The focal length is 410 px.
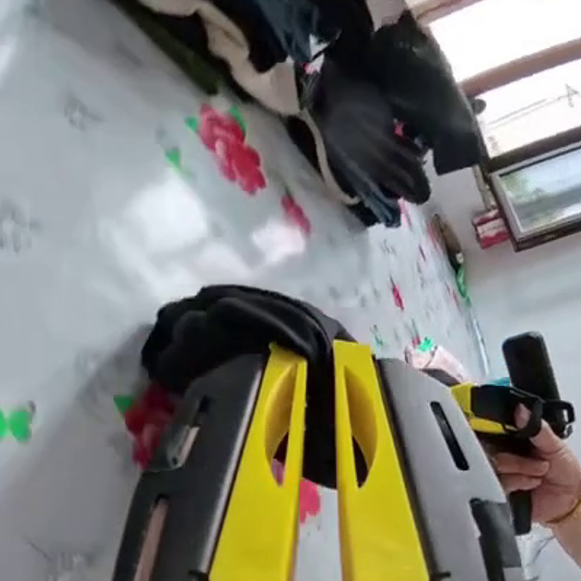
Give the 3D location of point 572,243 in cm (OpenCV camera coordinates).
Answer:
(142.9, -27.7, 179.6)

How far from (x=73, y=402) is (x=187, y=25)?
0.408 meters

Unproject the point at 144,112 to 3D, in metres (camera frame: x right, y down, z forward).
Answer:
(-0.140, -0.171, 0.367)

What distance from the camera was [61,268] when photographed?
0.249 meters

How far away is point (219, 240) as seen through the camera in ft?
1.339

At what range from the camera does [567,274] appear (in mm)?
1785

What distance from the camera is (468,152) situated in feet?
2.188

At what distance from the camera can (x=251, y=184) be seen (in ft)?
1.657

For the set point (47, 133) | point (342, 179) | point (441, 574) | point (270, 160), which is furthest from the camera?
point (342, 179)

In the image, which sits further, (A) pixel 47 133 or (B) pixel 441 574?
(A) pixel 47 133

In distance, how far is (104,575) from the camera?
7.49 inches

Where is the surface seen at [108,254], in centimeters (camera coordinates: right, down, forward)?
(-13.3, -2.9, 28.7)

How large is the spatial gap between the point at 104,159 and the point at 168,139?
0.310 ft

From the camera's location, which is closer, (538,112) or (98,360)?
(98,360)

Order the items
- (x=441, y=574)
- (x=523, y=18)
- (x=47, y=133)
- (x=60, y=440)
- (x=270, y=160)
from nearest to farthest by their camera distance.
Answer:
(x=441, y=574), (x=60, y=440), (x=47, y=133), (x=270, y=160), (x=523, y=18)

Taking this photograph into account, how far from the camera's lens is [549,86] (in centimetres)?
163.8

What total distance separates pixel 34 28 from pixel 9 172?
0.493 ft

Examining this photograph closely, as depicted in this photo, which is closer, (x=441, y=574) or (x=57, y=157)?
(x=441, y=574)

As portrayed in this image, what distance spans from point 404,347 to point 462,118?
1.551 feet

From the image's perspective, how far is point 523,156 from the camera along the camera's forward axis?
1.850 m

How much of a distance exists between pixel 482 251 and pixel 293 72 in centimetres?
184.3

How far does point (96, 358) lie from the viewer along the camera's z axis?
0.250 metres

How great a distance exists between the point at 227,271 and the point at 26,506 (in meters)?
0.275
